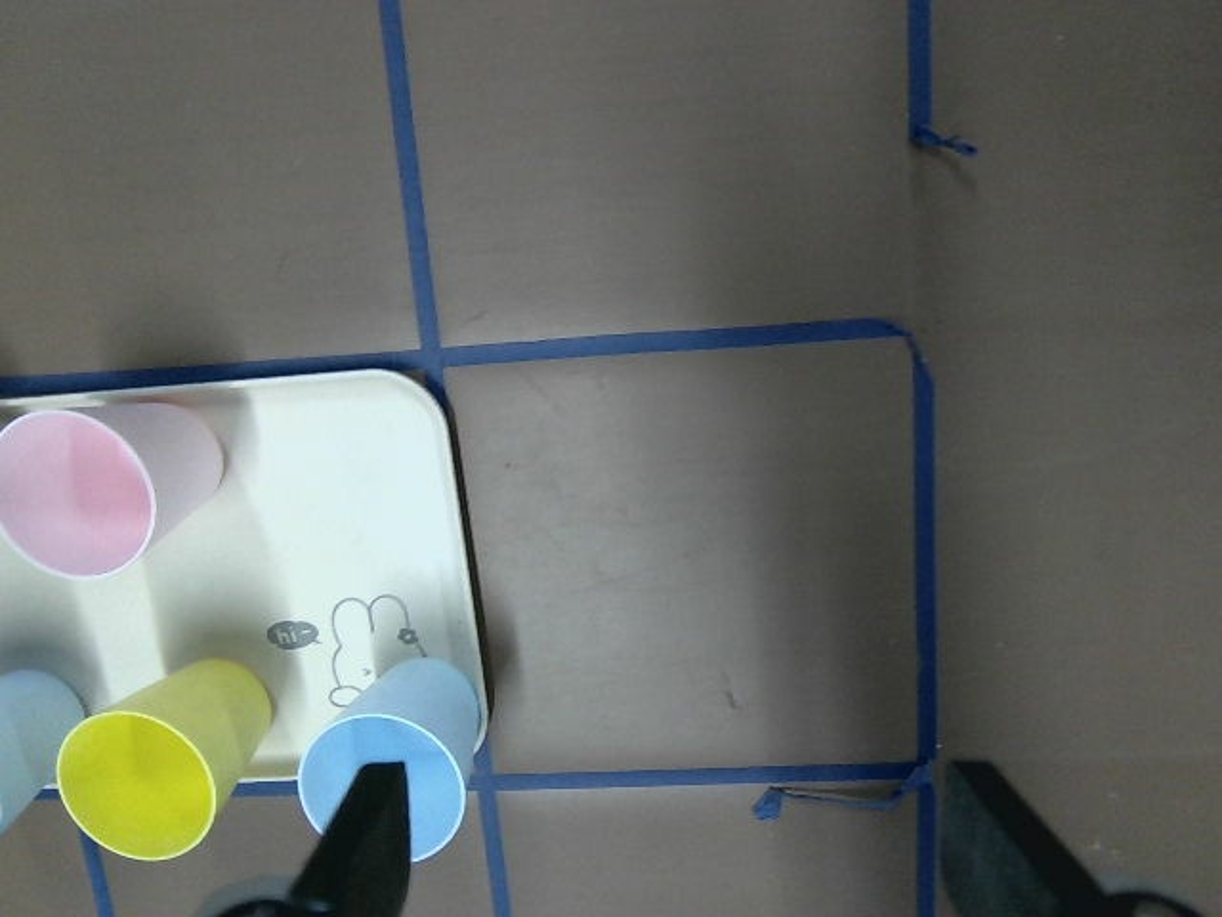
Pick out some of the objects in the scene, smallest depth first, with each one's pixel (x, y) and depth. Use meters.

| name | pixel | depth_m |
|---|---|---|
| blue plastic cup | [422, 715] | 0.411 |
| pink plastic cup | [84, 493] | 0.430 |
| yellow plastic cup | [147, 776] | 0.456 |
| blue plastic cup | [37, 709] | 0.463 |
| white tray | [329, 553] | 0.470 |

